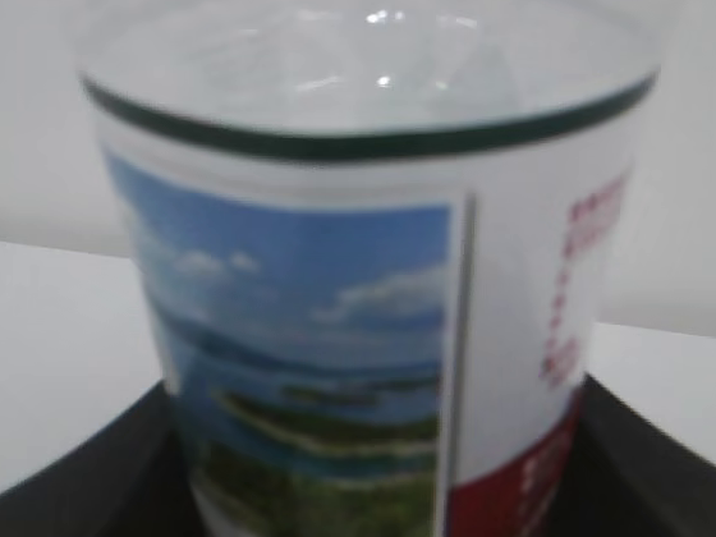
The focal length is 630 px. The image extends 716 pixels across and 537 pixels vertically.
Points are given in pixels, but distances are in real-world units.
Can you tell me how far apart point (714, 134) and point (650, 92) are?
34 millimetres

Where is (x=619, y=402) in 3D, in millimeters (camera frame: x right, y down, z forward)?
(39, 20, 94)

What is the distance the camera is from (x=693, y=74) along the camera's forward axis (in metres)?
0.251

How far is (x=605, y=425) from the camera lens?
87 mm

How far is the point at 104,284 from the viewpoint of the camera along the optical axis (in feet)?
1.037

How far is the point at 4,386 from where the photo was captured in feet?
0.847

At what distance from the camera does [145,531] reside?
0.079 meters

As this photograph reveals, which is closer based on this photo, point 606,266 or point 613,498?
point 613,498

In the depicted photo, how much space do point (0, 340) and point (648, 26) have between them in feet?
0.990

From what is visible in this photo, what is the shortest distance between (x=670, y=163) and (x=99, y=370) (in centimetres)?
26.0

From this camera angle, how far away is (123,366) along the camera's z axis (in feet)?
0.878

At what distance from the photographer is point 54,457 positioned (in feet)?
0.756

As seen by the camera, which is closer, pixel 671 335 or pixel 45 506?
pixel 45 506

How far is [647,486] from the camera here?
7.3cm

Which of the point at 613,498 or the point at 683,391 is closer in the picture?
the point at 613,498

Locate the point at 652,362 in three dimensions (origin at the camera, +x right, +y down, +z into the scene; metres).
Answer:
(0.126, 0.040, 0.268)

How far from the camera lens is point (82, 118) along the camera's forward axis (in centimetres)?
32.4

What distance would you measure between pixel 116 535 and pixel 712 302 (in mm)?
308

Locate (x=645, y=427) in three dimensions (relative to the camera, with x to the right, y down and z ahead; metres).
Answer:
(0.039, 0.022, 0.087)

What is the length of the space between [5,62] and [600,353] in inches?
12.45
